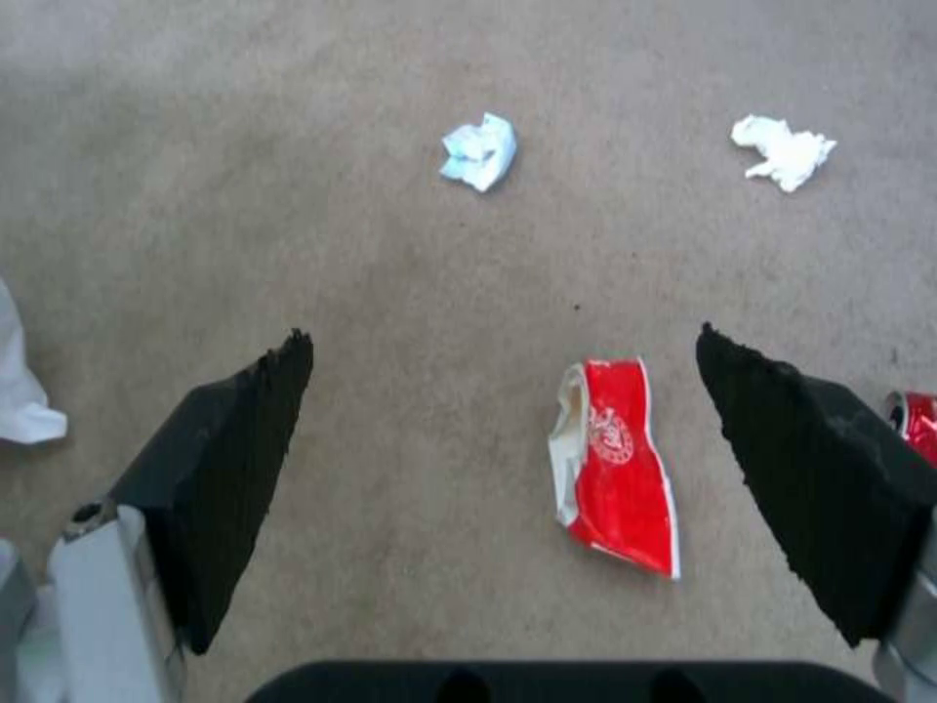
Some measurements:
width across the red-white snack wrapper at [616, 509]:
0.092 meters
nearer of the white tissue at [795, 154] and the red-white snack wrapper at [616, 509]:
the red-white snack wrapper
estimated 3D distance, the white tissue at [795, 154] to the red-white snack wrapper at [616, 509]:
0.465 meters
